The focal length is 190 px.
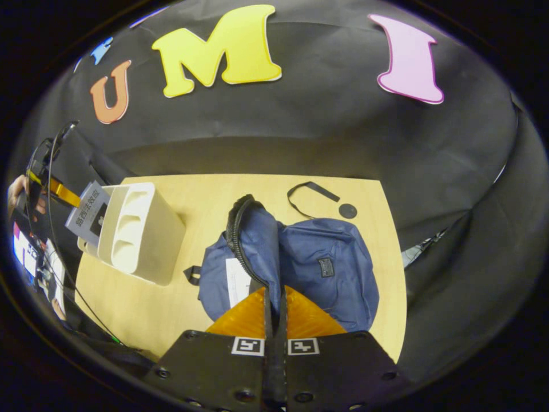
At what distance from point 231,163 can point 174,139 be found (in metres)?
0.225

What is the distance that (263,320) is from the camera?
8.8 cm

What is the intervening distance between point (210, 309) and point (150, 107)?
0.670 m

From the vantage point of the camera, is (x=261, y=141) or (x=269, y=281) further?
(x=261, y=141)

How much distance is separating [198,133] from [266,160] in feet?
0.775

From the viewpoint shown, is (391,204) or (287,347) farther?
(391,204)

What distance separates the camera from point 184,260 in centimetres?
42.8

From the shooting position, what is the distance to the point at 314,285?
0.342 meters

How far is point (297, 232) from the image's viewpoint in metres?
0.415

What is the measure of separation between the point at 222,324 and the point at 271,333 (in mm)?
29

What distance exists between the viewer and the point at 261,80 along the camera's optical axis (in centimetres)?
34.2

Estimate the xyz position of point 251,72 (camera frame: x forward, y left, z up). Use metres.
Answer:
(0.325, 0.056, 0.360)

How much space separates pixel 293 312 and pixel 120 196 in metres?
0.520

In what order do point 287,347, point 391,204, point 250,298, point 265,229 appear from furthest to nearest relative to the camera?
point 391,204
point 265,229
point 250,298
point 287,347

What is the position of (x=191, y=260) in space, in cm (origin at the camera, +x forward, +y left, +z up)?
(42.9, 21.9, -15.9)

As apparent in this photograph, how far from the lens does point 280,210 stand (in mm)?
520

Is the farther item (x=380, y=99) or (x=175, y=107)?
(x=175, y=107)

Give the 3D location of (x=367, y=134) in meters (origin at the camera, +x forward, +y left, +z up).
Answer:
(0.403, -0.240, 0.212)

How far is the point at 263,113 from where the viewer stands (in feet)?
1.371

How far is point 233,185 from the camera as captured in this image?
598 mm

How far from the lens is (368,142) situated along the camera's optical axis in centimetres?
42.4

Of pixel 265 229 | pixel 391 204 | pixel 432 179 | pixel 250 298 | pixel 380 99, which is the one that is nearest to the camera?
pixel 250 298

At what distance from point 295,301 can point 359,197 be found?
0.500m
